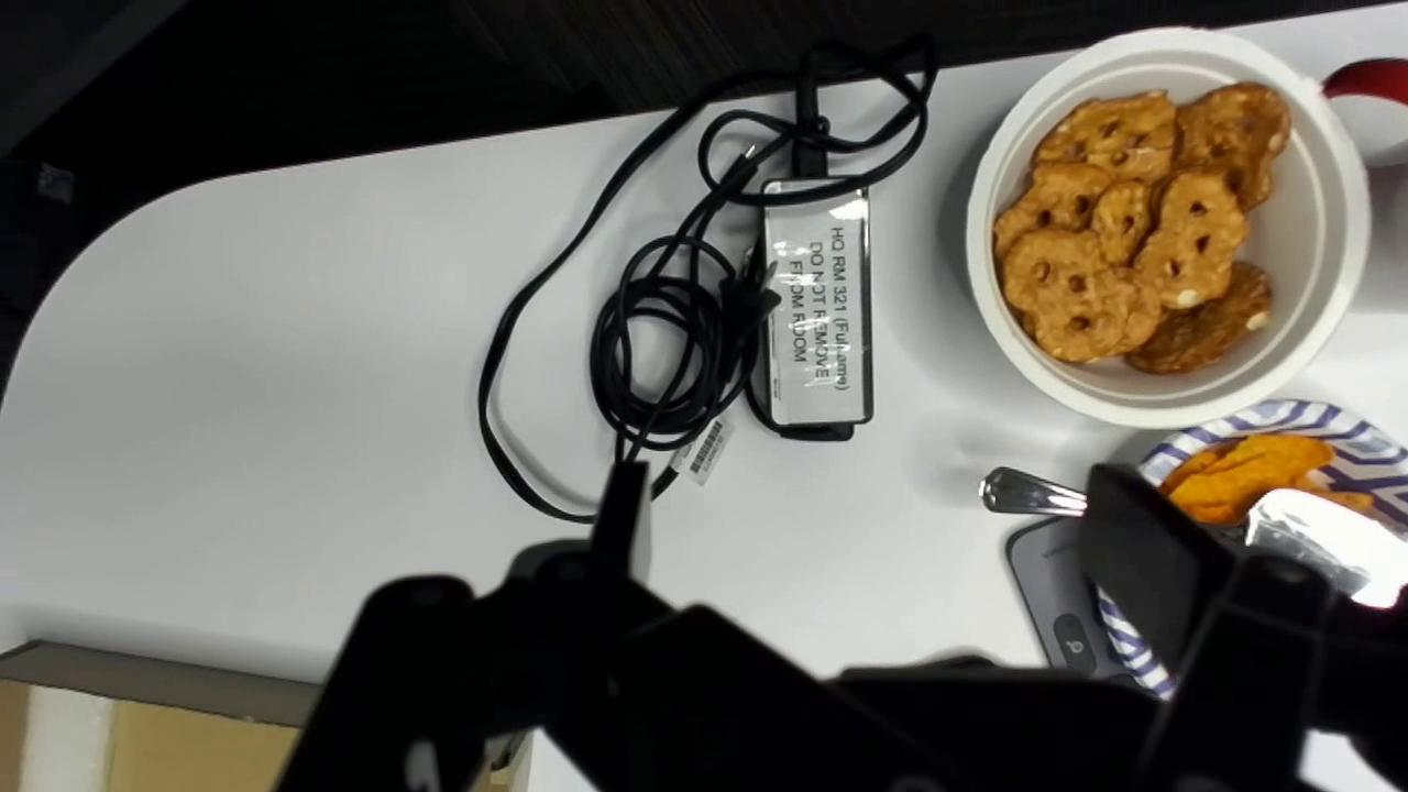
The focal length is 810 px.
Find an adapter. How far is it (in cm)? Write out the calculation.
Position in the image: (815, 319)
Edge pixels: (810, 203), (814, 423)
Apparent size = sqrt((814 - 810)^2 + (423 - 203)^2) = 220 px
Actual size ≈ 9.5 cm
Distance from the camera = focal length * actual size / apparent size = 810 * 9.5 / 220 = 35.0 cm
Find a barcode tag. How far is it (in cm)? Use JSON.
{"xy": [707, 452], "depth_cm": 38.4}
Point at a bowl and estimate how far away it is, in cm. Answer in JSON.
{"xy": [1316, 231], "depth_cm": 32.7}
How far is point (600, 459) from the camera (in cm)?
39.1
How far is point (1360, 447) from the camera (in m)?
0.348
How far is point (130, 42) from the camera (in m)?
0.304
